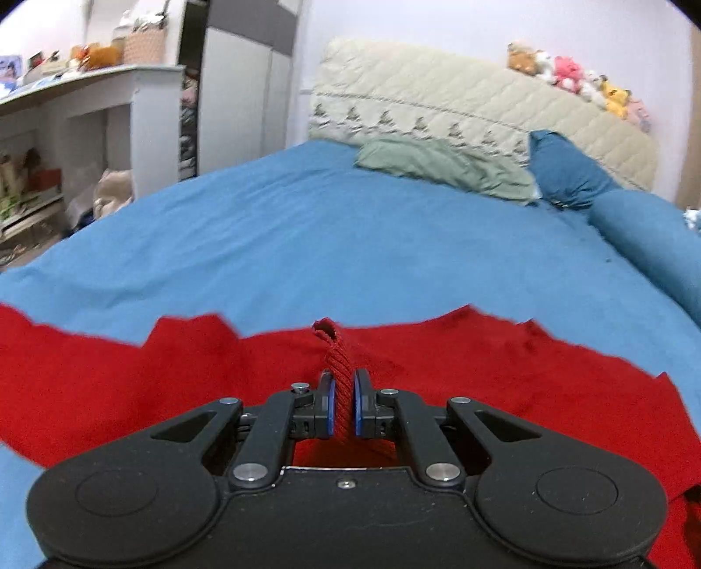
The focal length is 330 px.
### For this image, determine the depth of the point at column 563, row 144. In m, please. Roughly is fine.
About 1.03 m

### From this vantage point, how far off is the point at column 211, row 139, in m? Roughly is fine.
About 0.90 m

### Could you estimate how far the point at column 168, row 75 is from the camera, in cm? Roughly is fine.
About 55 cm

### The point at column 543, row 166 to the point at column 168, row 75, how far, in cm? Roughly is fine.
About 135 cm

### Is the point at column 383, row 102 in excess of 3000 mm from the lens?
No

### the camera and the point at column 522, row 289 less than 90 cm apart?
Yes

